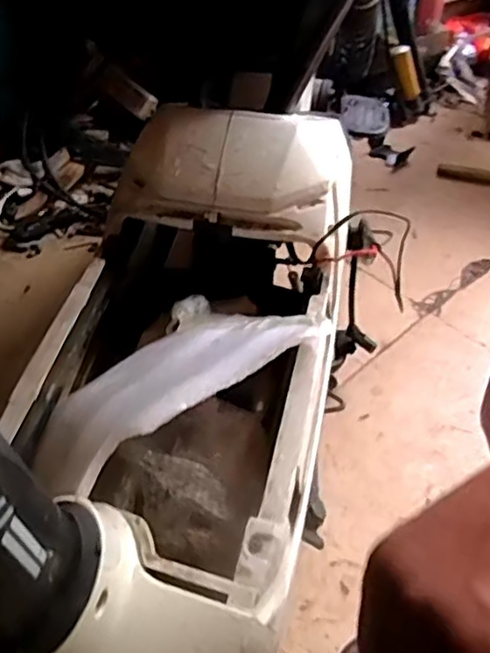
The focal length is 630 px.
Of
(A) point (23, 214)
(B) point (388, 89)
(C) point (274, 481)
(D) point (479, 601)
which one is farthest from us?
(B) point (388, 89)

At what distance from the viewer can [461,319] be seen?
1039 mm

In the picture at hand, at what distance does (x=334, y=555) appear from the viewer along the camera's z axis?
772 mm

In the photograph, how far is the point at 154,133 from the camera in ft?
2.082

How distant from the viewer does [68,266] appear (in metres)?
1.129

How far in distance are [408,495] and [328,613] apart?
0.172 metres

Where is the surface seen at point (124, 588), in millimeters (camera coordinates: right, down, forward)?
(-74, 159, 392)

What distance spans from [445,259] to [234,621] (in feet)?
2.934

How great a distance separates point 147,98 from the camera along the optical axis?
127.0cm

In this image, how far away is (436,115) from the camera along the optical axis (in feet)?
4.827

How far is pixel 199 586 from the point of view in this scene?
0.410 m

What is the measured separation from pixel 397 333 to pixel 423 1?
866 millimetres

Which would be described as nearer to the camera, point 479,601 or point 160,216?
point 479,601

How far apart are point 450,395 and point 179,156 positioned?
0.555 m

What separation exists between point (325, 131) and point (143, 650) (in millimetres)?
497

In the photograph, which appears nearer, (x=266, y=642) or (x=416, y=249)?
(x=266, y=642)

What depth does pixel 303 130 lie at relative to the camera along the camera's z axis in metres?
0.637

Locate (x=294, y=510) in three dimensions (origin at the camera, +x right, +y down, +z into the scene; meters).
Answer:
(0.036, 0.138, 0.491)

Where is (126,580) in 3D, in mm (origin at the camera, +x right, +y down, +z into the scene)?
(-73, 156, 395)

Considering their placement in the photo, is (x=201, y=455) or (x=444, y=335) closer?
(x=201, y=455)

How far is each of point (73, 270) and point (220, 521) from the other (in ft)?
2.419

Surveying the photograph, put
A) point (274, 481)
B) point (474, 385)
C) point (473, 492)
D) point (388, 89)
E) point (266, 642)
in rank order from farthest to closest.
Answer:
1. point (388, 89)
2. point (474, 385)
3. point (274, 481)
4. point (266, 642)
5. point (473, 492)

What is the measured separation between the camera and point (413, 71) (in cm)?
142.4
